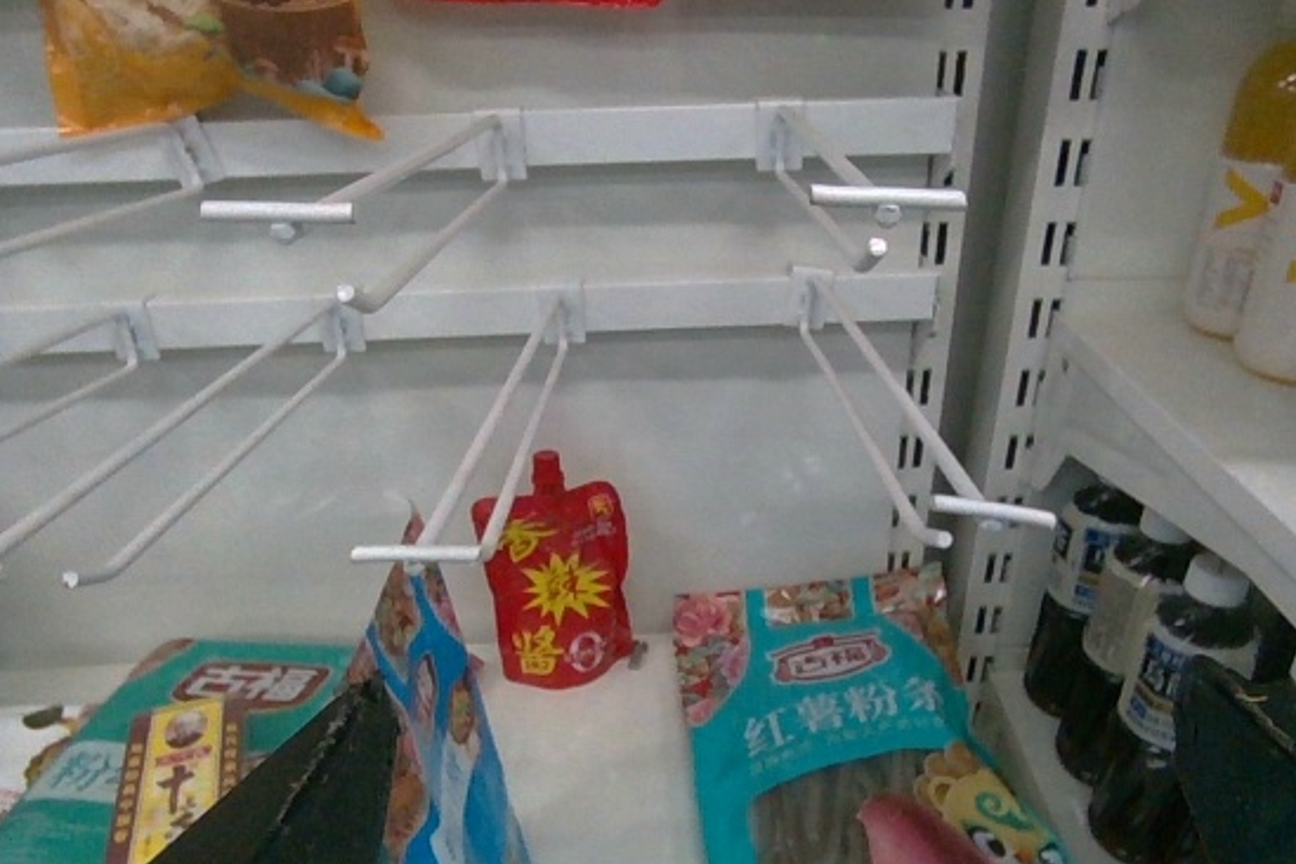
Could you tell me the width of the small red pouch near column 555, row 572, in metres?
0.093 metres or so.
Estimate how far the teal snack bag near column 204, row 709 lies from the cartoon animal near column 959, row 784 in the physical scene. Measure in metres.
About 0.426 metres, straight-line.
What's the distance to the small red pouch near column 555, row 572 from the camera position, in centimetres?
Roughly 63.3 centimetres.
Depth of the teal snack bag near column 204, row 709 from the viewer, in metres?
0.540 metres or so.
